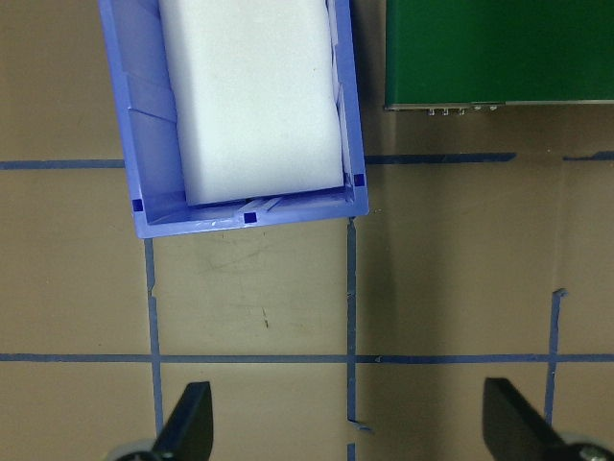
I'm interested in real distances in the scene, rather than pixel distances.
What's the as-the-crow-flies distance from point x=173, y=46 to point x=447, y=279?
Just about 39.2 centimeters.
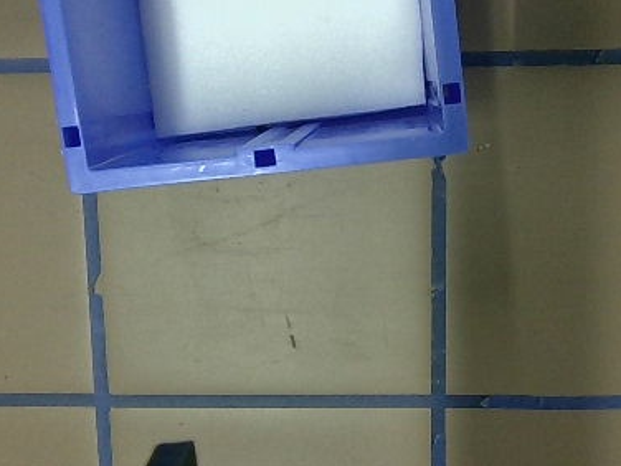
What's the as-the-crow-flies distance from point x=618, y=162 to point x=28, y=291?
Just about 41.7 centimeters.
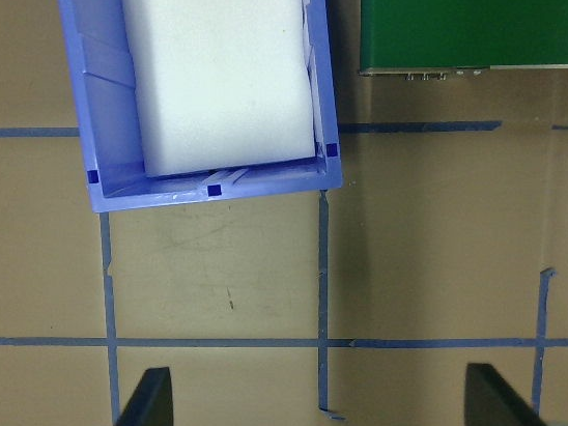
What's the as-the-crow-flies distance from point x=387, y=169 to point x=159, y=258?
Just about 26.7 centimeters.
